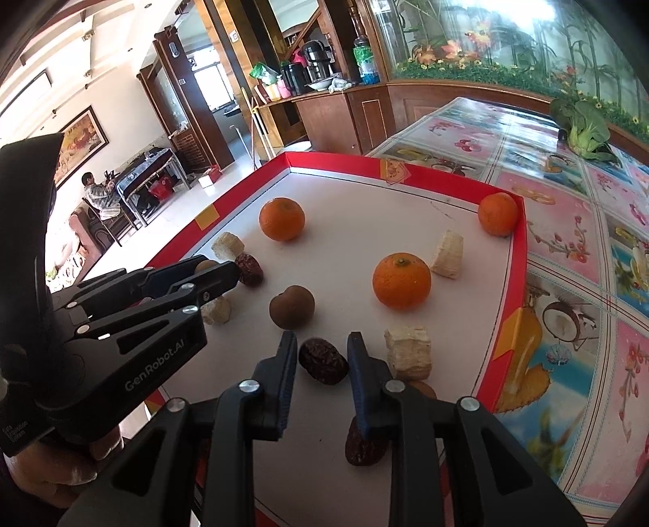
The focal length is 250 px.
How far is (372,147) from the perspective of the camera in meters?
1.366

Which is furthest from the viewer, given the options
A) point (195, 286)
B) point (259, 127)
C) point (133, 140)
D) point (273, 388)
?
point (133, 140)

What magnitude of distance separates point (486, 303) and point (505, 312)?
0.017m

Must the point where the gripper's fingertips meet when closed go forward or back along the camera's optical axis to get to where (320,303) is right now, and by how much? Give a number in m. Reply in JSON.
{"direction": "forward", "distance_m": 0.023}

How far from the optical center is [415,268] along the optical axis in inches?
4.78

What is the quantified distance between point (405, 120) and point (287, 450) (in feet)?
5.019

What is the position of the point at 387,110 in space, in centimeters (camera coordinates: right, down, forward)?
(37.6, -93.6, 117.3)

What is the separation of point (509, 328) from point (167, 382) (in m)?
0.208

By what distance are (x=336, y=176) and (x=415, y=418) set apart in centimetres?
24.0

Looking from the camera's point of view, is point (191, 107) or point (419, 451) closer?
point (419, 451)

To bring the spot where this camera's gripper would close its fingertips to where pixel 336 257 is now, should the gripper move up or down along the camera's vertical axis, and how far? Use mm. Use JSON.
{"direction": "up", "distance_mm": 48}

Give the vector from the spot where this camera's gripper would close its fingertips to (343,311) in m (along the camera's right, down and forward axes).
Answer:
(0.012, -0.015, 0.016)

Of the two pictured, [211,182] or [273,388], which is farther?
[211,182]

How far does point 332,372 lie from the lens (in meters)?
0.109

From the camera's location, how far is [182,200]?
286.2cm

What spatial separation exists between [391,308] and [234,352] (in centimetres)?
9.8

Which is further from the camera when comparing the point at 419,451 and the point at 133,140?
the point at 133,140

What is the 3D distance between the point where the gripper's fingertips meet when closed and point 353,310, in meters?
0.028

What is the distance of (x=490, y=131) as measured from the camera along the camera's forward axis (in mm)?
293

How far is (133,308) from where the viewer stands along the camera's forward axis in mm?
89

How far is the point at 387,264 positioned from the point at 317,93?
1.498 metres

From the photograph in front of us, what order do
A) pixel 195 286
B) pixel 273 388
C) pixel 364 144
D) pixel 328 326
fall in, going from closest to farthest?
1. pixel 273 388
2. pixel 195 286
3. pixel 328 326
4. pixel 364 144

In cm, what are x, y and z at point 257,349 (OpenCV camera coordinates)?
(-3.8, 4.4, 14.0)

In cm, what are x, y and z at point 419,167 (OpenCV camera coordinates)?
(8.4, -9.2, 19.0)

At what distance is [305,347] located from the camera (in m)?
0.115

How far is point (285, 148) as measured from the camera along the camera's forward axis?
1.790 meters

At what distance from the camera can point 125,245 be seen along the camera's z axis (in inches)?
101.84
